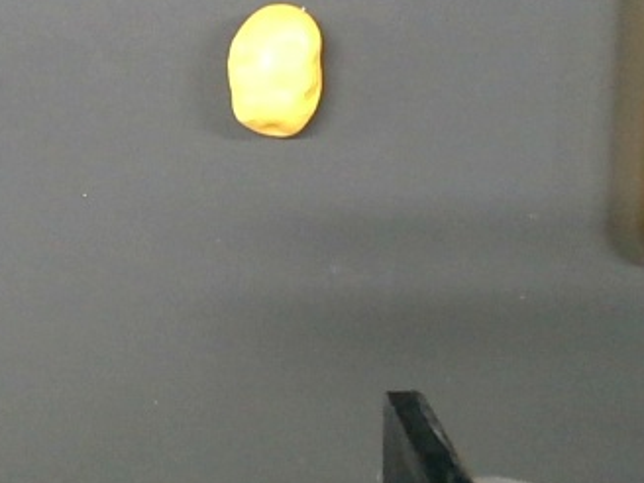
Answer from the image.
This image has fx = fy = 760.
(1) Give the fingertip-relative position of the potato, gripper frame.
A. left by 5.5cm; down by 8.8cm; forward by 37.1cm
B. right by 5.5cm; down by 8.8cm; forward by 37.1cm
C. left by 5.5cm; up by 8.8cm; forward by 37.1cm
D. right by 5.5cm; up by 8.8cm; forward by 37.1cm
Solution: D.
